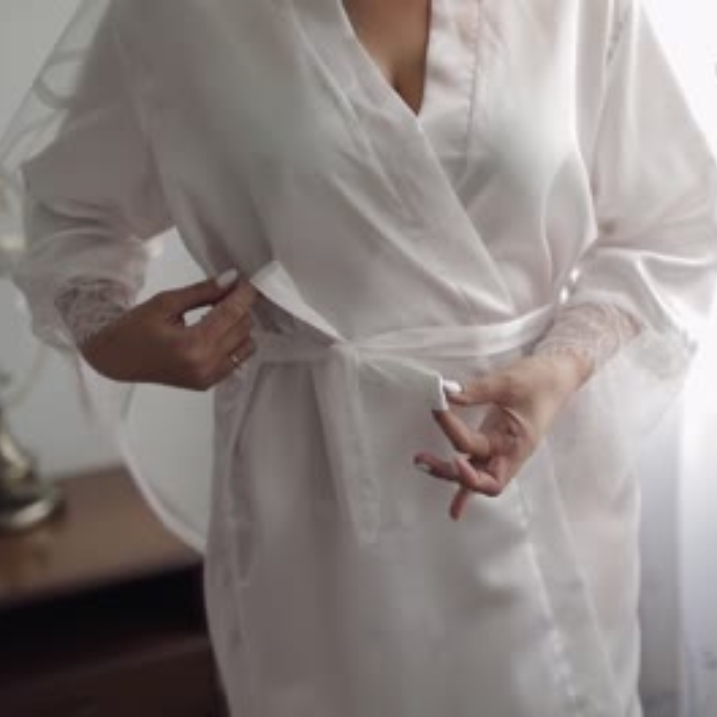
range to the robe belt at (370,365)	1.608 meters
